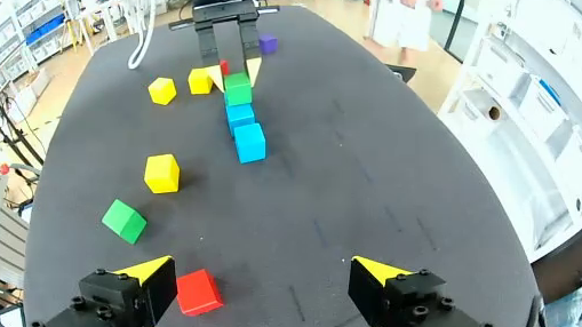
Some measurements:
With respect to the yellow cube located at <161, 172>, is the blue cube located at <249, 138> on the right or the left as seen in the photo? Right.
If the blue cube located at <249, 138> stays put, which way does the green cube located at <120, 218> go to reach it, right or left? Right.
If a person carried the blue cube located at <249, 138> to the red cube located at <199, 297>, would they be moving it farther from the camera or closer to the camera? Closer.
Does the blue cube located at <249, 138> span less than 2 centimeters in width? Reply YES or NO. NO.
